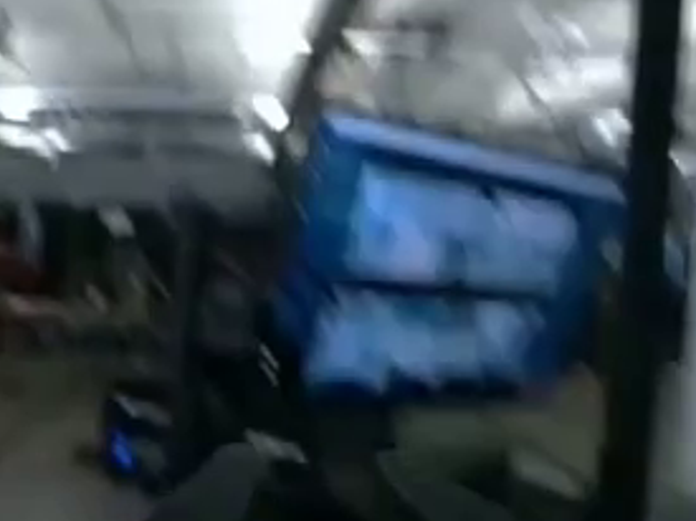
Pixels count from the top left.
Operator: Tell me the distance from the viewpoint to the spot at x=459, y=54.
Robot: About 4248 millimeters from the camera.
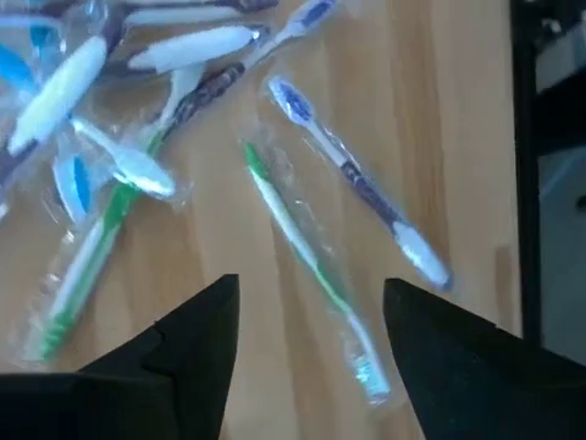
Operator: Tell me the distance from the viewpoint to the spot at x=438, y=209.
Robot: About 271 millimeters from the camera.
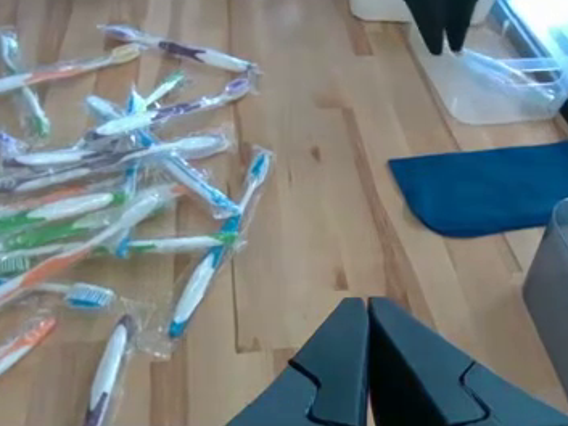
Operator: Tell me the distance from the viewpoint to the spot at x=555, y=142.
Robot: About 514 millimeters from the camera.
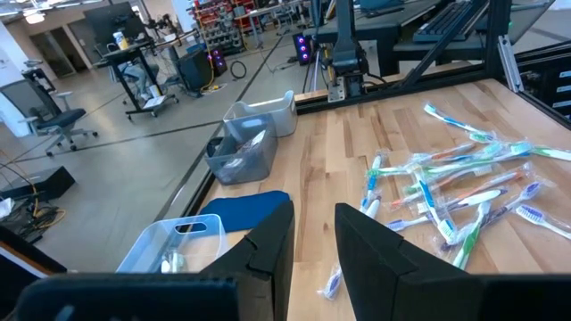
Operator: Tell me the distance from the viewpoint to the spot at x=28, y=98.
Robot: About 3496 millimeters from the camera.
